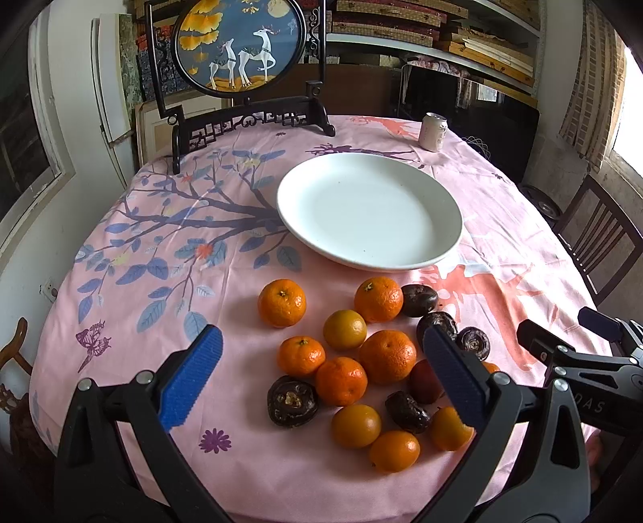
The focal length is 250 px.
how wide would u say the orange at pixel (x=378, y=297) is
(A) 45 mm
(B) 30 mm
A
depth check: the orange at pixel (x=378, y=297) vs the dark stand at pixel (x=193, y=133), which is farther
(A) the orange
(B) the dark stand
B
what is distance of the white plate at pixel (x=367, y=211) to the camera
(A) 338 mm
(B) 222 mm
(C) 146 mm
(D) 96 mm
A
